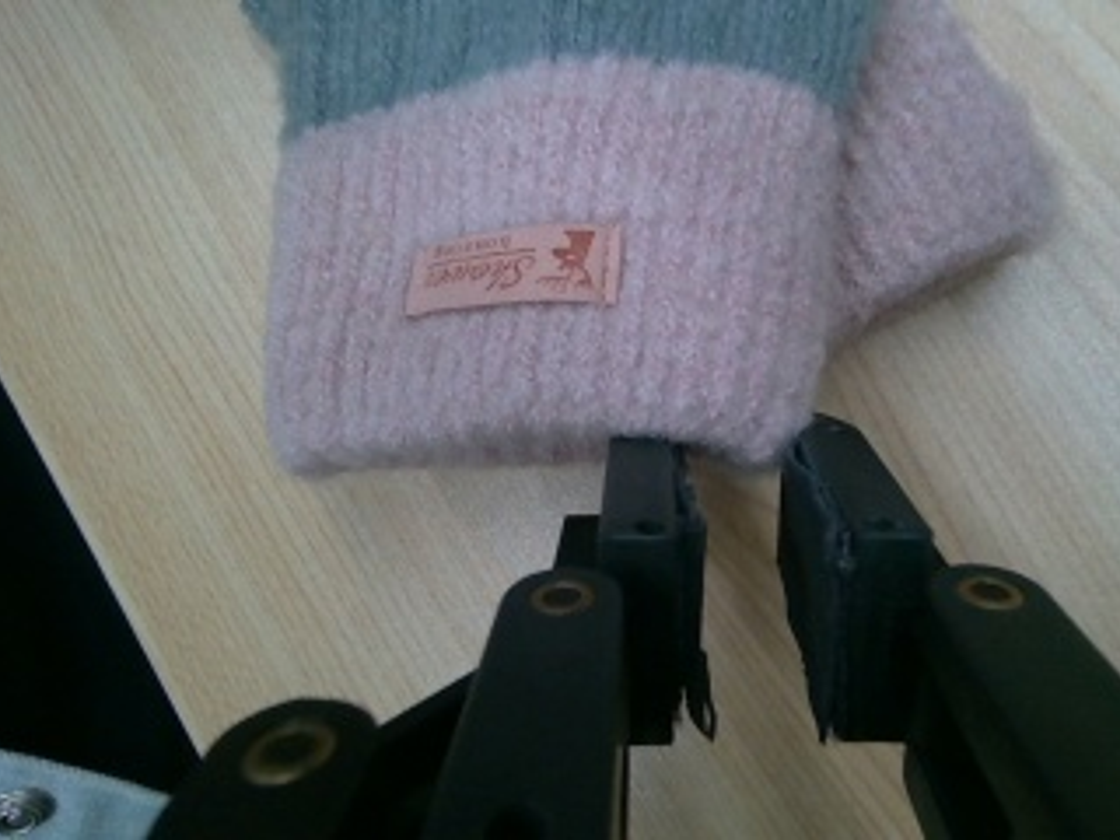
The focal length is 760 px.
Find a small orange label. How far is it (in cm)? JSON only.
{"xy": [512, 267], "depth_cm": 9.9}
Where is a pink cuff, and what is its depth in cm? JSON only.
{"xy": [554, 351], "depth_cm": 9.7}
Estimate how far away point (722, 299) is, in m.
0.095
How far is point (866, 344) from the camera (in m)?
0.125
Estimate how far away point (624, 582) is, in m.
0.072
